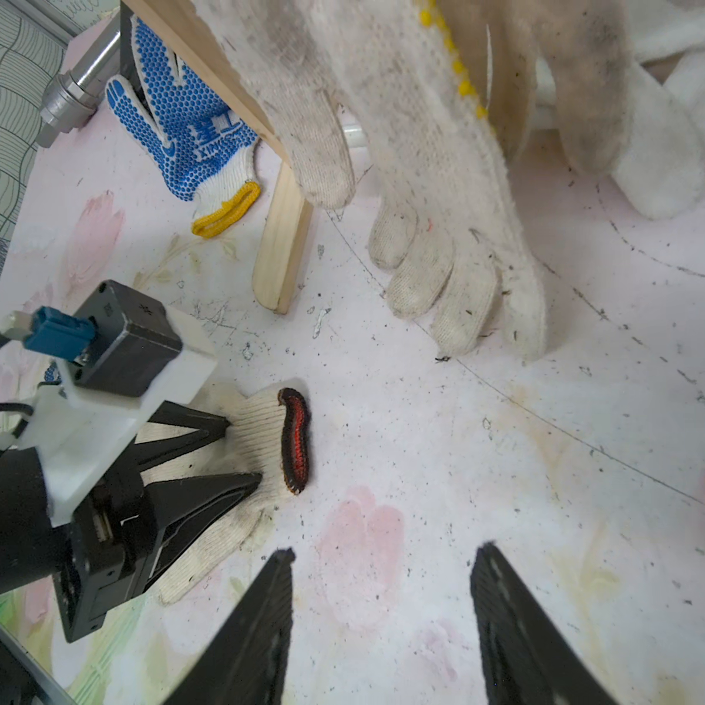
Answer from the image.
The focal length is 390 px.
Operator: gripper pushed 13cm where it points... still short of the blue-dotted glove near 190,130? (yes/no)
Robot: yes
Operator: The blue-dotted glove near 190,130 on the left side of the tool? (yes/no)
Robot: yes
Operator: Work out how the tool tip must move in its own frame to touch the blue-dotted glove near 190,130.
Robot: 16.4cm to the left, 9.0cm up and 31.3cm forward
